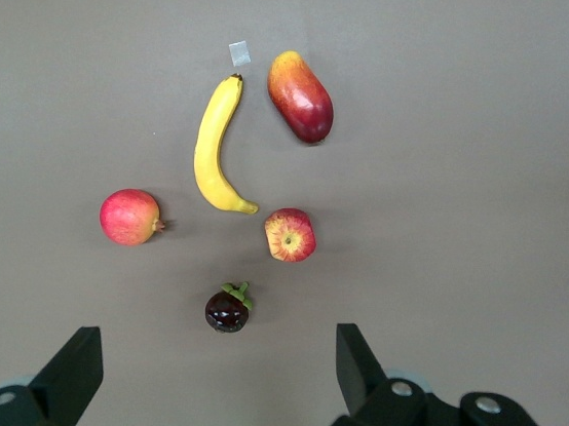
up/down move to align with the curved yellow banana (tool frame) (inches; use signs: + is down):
-1.0
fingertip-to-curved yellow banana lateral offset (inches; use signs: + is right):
-1.3
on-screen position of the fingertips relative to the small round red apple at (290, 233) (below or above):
below
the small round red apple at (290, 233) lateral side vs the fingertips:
right
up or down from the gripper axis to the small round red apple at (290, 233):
down
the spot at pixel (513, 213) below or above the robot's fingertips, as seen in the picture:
above
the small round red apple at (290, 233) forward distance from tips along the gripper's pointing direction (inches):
13.6
